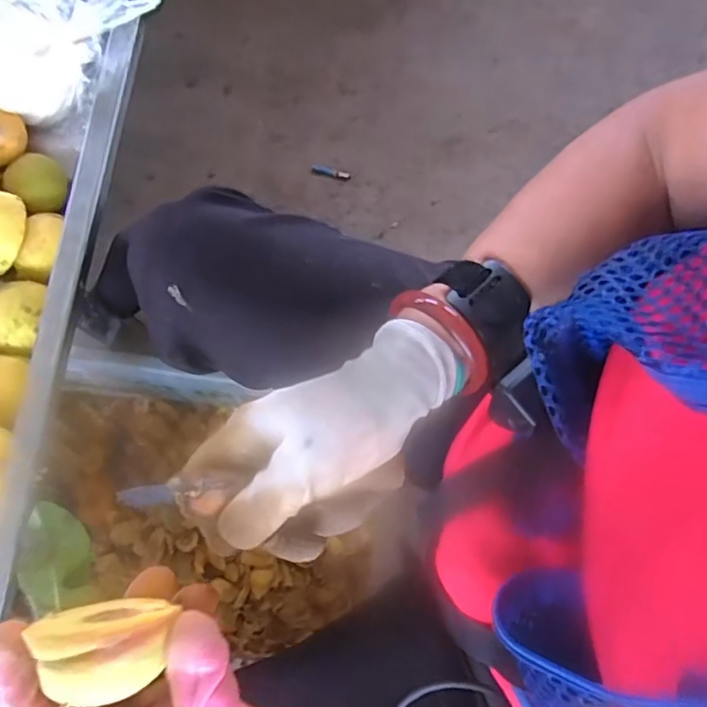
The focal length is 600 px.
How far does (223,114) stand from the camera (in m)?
1.065

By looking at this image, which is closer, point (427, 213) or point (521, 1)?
point (427, 213)

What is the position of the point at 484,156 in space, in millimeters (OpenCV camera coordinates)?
(226, -336, 1059)

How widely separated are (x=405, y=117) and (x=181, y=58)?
0.405 meters

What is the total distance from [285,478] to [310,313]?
0.197m

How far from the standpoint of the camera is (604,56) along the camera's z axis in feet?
3.673

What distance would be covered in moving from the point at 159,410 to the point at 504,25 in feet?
3.077

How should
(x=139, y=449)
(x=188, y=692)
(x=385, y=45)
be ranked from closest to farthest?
(x=188, y=692) → (x=139, y=449) → (x=385, y=45)

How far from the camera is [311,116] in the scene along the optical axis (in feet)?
3.566

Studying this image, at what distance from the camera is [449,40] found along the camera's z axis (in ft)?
3.759

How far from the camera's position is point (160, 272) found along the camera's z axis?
0.435 m

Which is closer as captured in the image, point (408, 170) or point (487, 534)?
point (487, 534)

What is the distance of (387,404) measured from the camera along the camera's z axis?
0.948 feet

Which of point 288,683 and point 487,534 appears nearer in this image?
point 487,534

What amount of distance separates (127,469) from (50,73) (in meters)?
0.524

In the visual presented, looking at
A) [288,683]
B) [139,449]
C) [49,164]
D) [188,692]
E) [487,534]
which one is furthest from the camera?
[139,449]

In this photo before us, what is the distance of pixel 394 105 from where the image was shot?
3.560ft

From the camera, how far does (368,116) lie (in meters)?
1.082

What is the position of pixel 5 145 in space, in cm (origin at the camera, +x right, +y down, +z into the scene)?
(-29.2, -17.3, 51.6)

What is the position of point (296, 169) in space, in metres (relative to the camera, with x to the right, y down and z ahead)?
(-0.097, -0.309, 1.041)

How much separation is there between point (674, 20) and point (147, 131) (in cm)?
96.6

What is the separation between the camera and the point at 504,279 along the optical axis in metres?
0.318

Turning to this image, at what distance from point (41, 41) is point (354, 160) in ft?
1.970
